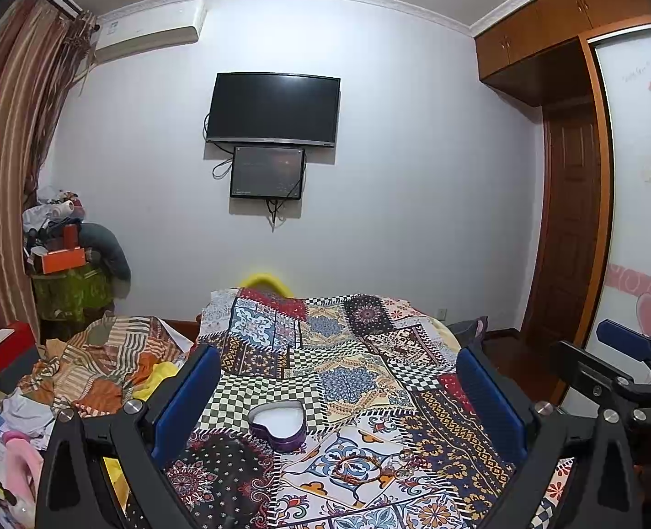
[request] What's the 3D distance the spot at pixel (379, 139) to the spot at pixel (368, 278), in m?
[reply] 0.85 m
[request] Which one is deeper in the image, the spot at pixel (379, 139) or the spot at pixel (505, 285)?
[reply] the spot at pixel (505, 285)
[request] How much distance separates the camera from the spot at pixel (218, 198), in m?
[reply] 1.48 m
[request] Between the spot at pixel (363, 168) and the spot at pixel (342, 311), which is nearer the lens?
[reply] the spot at pixel (342, 311)
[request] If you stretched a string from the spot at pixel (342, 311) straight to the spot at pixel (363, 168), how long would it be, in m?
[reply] 0.93 m
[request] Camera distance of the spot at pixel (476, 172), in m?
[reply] 1.66 m
